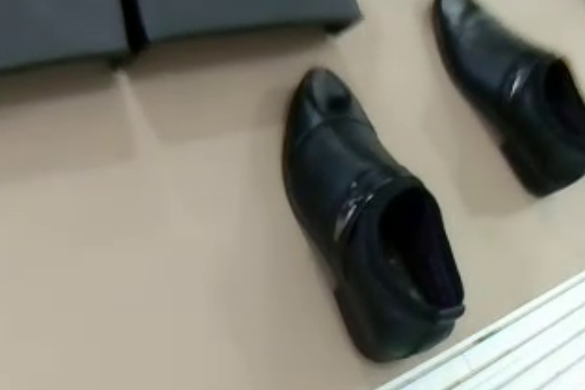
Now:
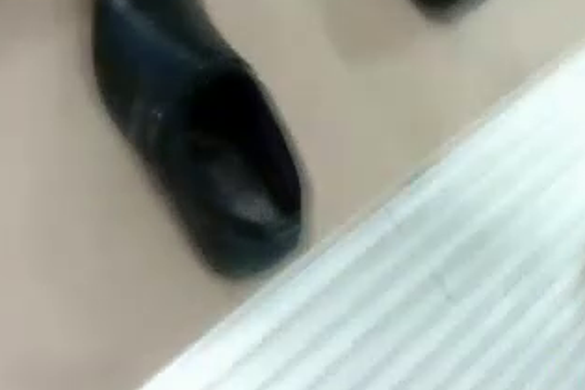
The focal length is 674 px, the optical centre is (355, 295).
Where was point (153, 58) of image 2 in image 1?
[349, 167]
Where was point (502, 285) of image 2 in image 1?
out of view
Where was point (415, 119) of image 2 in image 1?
[514, 270]
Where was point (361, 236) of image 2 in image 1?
[441, 371]
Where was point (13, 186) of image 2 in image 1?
[203, 243]
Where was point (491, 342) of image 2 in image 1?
out of view
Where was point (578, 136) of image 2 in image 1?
out of view
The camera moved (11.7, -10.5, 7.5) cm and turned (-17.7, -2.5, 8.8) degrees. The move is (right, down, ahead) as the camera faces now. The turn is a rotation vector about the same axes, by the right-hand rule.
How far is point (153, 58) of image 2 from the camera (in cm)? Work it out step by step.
Match in image 1: (349, 167)
Lens distortion: too large to triangulate
Depth by eye ≈ 39.4 cm
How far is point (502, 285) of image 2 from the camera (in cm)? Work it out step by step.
Match in image 1: out of view, so can't triangulate
Depth by eye ≈ 71.3 cm
